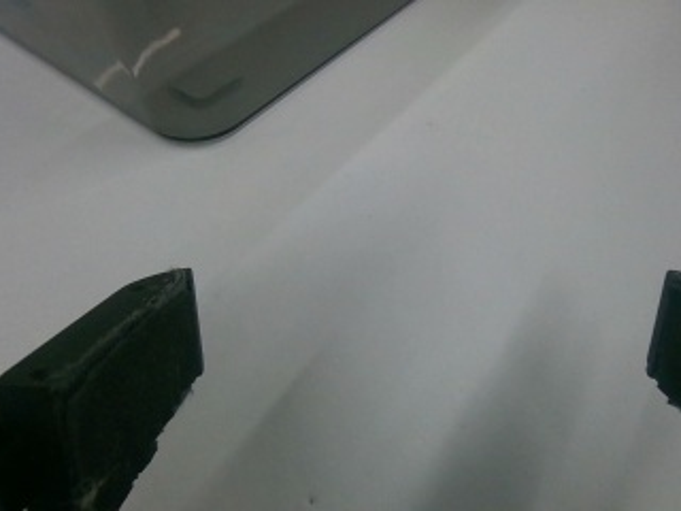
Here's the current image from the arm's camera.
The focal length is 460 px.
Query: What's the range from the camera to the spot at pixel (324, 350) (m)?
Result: 0.131 m from the camera.
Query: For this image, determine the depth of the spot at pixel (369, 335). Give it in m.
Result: Roughly 0.133 m.
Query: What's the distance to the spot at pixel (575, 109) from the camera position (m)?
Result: Its depth is about 0.183 m.
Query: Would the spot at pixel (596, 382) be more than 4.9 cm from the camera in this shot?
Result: Yes.
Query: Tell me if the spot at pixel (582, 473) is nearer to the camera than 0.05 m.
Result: No.
